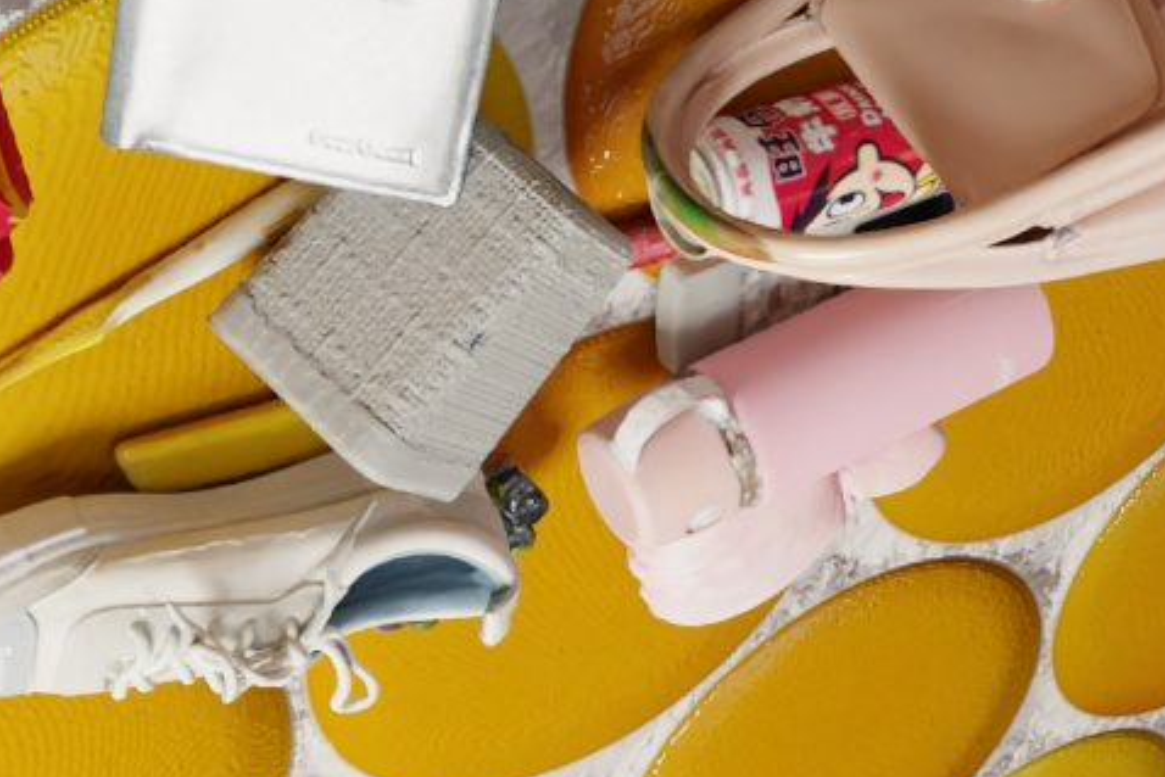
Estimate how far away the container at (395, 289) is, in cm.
78.2
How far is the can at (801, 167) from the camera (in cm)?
87.9
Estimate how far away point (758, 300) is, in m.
0.93
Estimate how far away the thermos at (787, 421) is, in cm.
91.2
